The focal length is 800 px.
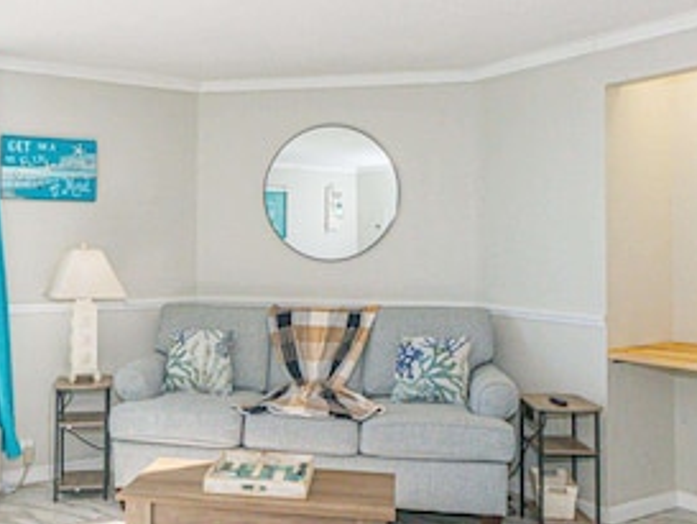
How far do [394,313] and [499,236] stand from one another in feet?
2.47

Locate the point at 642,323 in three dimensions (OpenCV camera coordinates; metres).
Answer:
(1.49, 0.31, 4.34)

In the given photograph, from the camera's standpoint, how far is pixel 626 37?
4.06 meters

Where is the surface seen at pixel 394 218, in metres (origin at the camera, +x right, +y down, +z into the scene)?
(0.26, -0.26, 4.91)

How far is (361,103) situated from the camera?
4919 mm

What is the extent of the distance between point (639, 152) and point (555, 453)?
1.60m

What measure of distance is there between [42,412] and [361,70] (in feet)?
8.88

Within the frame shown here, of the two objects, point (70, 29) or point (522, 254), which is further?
point (522, 254)

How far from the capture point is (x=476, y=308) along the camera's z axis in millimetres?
4670

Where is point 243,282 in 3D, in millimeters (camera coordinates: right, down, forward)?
(-676, 128, 5043)

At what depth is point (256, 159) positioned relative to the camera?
5018mm

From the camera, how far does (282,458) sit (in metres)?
3.18

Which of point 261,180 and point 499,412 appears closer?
point 499,412

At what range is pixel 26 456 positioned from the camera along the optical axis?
4.31 m

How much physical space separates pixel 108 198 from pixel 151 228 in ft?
1.11

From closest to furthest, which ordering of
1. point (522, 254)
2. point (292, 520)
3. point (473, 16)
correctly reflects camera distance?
1. point (292, 520)
2. point (473, 16)
3. point (522, 254)

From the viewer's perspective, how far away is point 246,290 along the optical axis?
198 inches

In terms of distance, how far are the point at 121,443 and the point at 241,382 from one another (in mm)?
814

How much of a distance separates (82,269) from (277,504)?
1.97m

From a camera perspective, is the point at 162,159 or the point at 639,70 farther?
the point at 162,159

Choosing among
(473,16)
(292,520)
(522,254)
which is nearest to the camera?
(292,520)

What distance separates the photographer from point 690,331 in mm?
4441

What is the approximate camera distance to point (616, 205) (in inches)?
166
